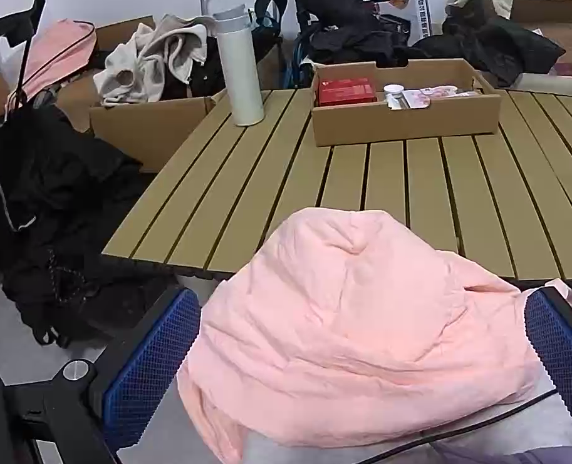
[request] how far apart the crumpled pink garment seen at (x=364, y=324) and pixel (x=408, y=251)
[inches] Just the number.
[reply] 2.8
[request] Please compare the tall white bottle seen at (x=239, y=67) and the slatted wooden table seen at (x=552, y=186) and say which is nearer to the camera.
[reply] slatted wooden table
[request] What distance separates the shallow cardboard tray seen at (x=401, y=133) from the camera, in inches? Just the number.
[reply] 22.8
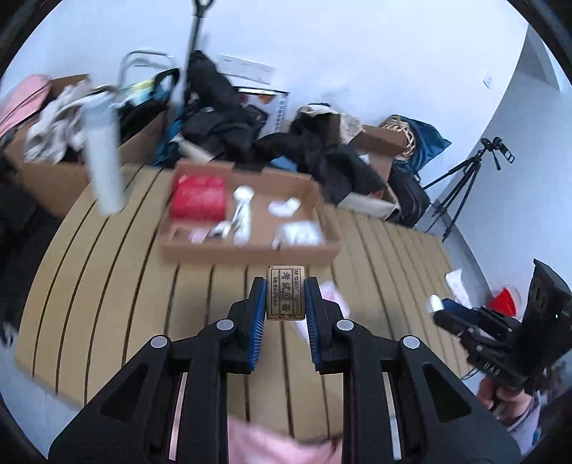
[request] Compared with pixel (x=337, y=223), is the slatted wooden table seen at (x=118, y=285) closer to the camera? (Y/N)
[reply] Y
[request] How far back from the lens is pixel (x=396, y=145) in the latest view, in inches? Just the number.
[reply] 24.5
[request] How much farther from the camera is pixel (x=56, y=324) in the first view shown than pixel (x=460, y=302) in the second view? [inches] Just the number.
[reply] 11.3
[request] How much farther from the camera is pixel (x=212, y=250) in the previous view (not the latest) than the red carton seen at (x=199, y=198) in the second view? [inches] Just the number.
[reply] 3.3
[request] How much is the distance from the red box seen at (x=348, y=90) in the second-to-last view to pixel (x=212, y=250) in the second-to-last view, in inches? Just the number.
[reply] 15.8
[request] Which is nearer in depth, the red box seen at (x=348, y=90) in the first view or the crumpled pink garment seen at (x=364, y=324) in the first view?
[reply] crumpled pink garment
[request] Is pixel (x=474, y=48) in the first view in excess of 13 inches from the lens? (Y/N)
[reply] Y
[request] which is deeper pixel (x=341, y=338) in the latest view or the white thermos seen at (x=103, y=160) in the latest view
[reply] white thermos seen at (x=103, y=160) in the latest view
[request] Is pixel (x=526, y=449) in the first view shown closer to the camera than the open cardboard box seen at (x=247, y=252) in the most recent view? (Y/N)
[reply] Y
